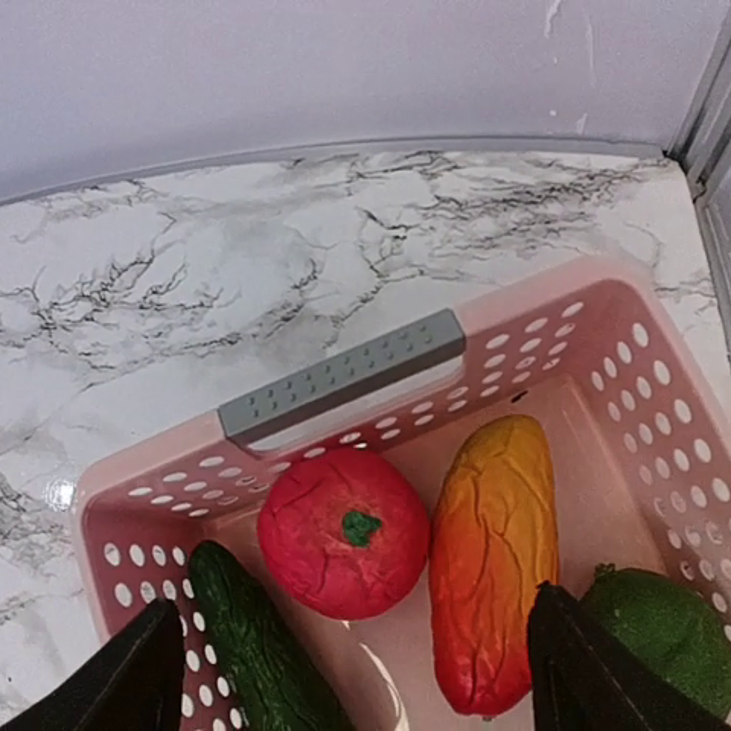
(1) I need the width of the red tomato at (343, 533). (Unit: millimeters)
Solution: Just about 59 mm.
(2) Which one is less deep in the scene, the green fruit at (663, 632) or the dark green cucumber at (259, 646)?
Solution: It's the green fruit.
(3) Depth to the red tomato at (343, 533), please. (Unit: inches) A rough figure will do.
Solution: The camera is 6 in from the red tomato at (343, 533).
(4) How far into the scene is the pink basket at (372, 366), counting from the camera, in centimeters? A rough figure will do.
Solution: That's 16 cm.
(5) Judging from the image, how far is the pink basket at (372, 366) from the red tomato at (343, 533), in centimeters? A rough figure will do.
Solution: Around 5 cm, point to point.
